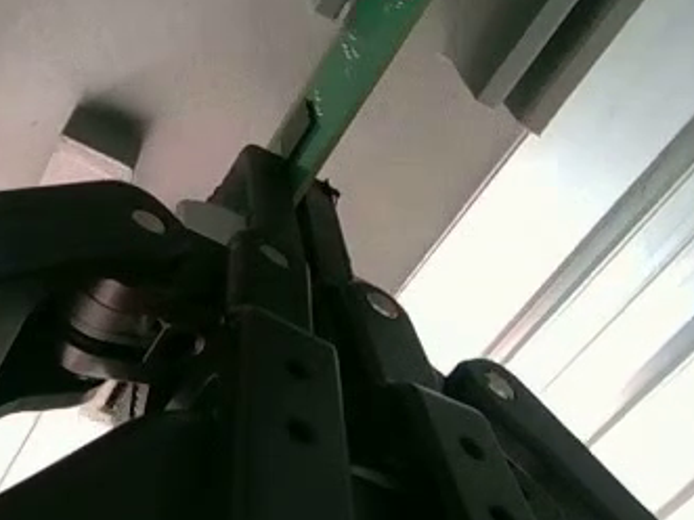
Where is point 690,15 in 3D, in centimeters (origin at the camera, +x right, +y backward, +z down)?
(7.2, -18.7, -5.2)

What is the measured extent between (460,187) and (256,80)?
0.179 feet

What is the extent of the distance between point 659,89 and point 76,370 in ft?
0.481

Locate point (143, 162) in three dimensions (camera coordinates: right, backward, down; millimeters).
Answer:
(-47, -187, -22)

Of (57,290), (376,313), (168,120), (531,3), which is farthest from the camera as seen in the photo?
(168,120)

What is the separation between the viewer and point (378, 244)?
0.675 feet

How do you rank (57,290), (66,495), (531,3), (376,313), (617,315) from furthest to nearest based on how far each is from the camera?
(617,315), (531,3), (376,313), (57,290), (66,495)

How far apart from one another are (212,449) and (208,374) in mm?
15

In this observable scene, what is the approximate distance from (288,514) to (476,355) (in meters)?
0.163

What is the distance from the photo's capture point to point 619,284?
0.223m

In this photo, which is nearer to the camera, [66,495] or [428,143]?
[66,495]

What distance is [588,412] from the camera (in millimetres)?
246

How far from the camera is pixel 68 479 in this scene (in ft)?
0.240

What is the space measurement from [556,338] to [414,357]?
117mm

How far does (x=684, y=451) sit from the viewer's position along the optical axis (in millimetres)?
257

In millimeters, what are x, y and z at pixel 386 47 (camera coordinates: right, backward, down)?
(7, -154, -39)

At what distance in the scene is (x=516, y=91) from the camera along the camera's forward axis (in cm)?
16.7

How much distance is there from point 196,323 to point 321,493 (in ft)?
0.144

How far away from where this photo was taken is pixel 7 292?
0.301ft

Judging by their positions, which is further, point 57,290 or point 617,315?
point 617,315

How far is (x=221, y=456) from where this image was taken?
8.1 centimetres

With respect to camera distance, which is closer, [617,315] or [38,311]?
[38,311]

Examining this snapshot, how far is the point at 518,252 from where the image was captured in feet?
0.707
